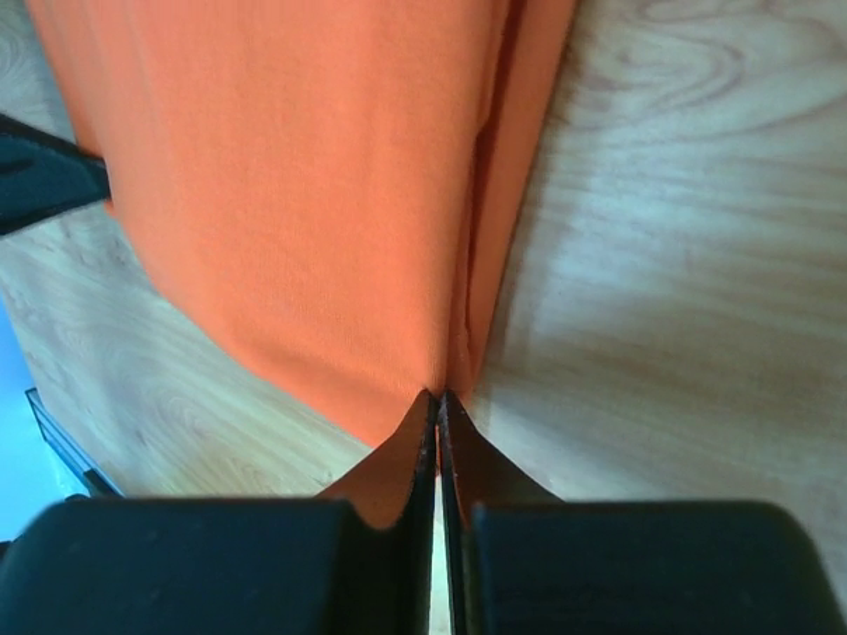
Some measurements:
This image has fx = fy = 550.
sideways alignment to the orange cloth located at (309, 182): 3.7 centimetres left
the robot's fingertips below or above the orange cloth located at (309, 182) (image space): below
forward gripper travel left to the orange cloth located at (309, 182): 5.3 centimetres
